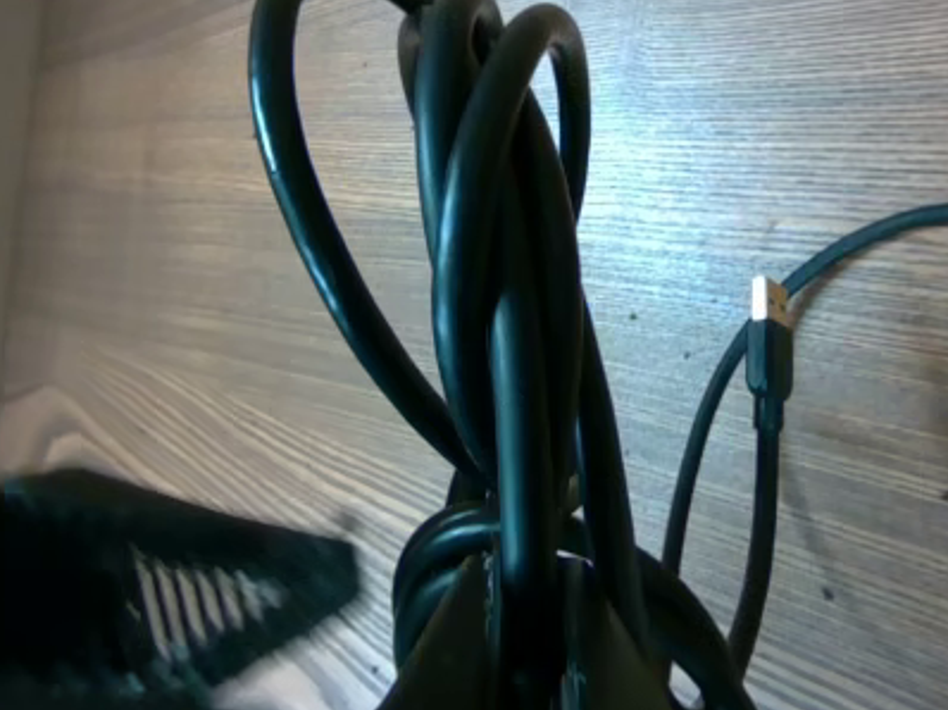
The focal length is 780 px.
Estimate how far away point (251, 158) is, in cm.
46.8
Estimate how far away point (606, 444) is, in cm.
9.9
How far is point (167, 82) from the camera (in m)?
0.542
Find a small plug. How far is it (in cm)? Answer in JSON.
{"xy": [768, 351], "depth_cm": 23.6}
